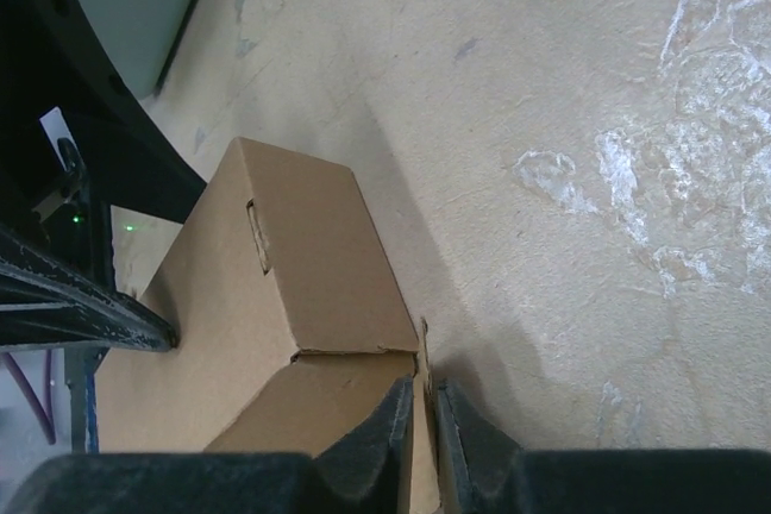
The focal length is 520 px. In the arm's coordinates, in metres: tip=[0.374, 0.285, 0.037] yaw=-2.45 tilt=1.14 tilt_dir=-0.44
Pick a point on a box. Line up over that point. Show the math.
Box: pixel (274, 290)
Where the gripper would land: (477, 373)
Offset right in the picture: about -0.041 m
Offset up in the picture: about 0.025 m
Picture right, in the arm's axes = (cos(yaw), sin(yaw)) = (cos(-2.45), sin(-2.45)) = (-0.770, -0.638)
Picture up, in the arm's axes = (-sin(yaw), cos(yaw)) = (0.638, -0.770)
Move = offset right * picture right + offset up * picture up = -0.041 * (-0.770, -0.638) + 0.025 * (0.638, -0.770) = (0.048, 0.007) m
New position = tip + move = (0.374, 0.285) + (0.048, 0.007) = (0.422, 0.292) m
Distance to move = sqrt(0.048^2 + 0.007^2) = 0.049 m
Lined up before moving (within 0.02 m)? 0.049 >= 0.02, so no
